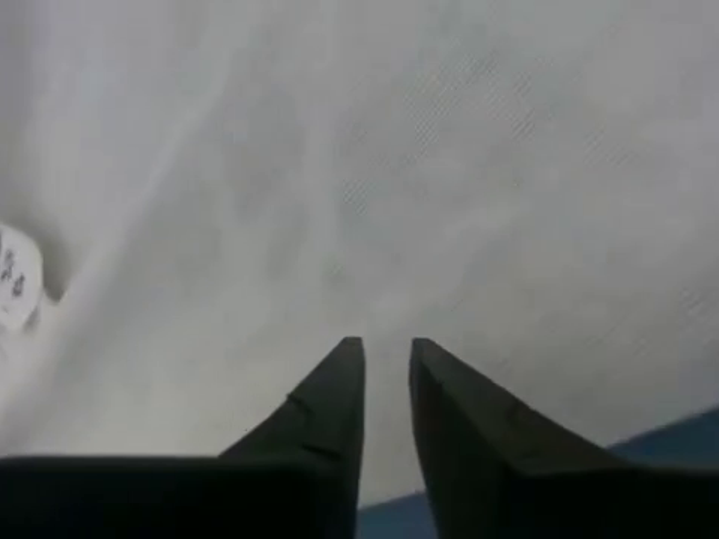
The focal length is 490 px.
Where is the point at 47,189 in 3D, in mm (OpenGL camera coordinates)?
(-161, 41, -243)

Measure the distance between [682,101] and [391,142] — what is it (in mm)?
73

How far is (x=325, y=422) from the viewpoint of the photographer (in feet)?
0.216

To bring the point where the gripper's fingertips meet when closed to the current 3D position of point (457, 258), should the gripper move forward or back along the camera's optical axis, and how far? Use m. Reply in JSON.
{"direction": "forward", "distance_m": 0.032}

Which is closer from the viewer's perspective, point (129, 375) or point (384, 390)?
point (384, 390)

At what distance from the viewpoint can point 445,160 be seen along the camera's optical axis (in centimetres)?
14.1

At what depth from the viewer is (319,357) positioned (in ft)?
0.546

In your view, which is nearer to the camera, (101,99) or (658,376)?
(658,376)

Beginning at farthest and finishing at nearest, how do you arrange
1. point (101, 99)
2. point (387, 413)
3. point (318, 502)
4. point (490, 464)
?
point (101, 99)
point (387, 413)
point (490, 464)
point (318, 502)

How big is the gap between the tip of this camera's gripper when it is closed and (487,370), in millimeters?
43

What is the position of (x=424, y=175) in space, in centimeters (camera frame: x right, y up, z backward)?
(1.9, 2.8, -14.4)

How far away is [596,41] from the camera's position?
4.73 inches

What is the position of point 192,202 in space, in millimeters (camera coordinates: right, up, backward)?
(-67, 27, -192)

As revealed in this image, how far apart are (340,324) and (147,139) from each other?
118mm

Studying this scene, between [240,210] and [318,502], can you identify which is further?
[240,210]

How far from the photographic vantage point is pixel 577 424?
0.128m

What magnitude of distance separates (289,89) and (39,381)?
0.667 ft

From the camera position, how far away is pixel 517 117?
0.131 metres

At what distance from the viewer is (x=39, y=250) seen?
9.65 inches

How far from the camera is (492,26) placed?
132 millimetres

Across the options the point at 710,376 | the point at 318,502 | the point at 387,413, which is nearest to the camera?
the point at 318,502

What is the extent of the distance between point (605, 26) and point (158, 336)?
19.3cm

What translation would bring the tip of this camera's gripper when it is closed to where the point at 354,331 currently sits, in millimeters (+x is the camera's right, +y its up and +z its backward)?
(-9, -1, -50)

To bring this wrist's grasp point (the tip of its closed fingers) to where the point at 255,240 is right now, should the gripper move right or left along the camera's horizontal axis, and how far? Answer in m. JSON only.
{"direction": "left", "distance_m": 0.045}

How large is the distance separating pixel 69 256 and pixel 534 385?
22.1cm

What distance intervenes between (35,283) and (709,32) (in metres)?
0.285

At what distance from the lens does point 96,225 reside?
0.224 meters
